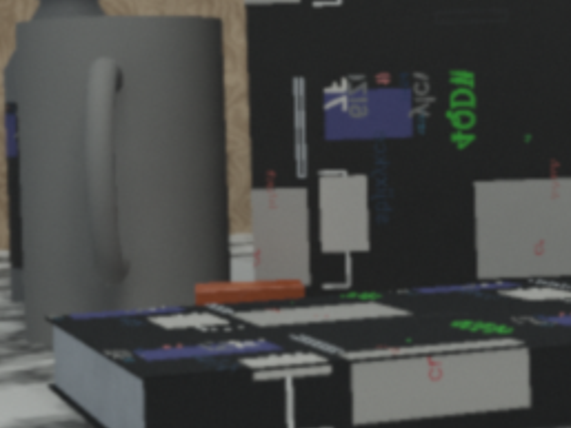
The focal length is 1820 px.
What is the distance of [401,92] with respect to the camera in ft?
2.015

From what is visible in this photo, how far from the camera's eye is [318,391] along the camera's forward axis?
1.357ft

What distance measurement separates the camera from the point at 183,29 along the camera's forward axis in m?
0.647

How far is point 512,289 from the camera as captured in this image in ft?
1.842

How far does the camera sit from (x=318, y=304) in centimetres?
54.2

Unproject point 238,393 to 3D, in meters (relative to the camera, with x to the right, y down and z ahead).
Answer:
(-0.010, 0.040, 0.409)

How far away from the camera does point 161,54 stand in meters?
0.642

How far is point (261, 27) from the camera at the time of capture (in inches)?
24.34

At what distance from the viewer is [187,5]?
123.9cm

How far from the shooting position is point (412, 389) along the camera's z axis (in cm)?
41.9
